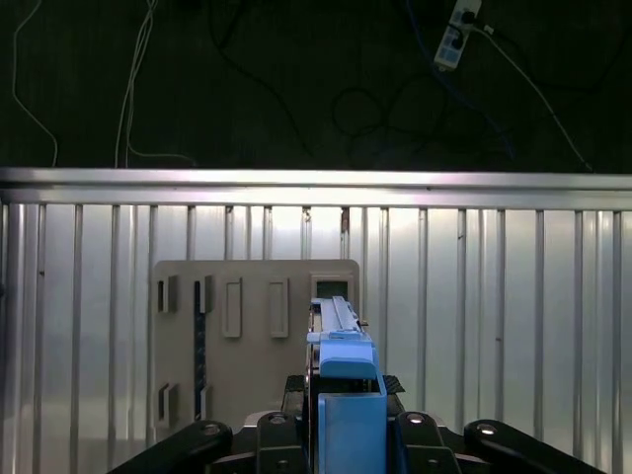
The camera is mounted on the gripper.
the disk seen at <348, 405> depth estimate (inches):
4.6
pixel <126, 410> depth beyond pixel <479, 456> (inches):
11.7
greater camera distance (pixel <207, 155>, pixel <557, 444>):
pixel <207, 155>
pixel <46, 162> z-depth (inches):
50.2
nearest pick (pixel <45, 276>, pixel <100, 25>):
pixel <45, 276>
